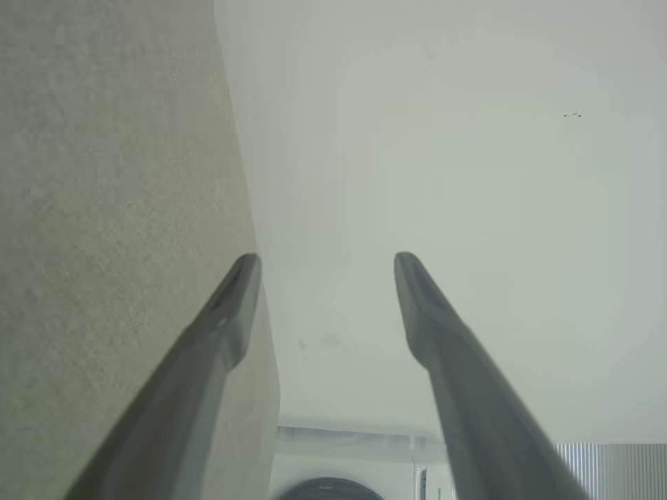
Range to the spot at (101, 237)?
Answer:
0.168m
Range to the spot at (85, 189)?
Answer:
0.157m
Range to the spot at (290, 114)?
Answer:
0.577m
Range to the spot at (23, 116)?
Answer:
0.125m
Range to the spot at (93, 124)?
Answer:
0.158m
